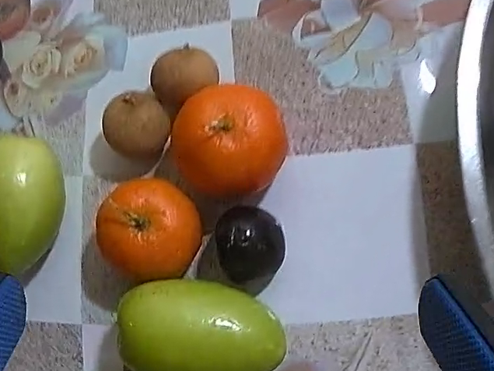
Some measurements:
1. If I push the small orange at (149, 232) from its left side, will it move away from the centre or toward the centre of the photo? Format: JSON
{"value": "toward the centre"}
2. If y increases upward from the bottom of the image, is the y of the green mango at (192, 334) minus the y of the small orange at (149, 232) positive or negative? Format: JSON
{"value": "negative"}
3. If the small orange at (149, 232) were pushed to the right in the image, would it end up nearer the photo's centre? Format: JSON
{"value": "yes"}
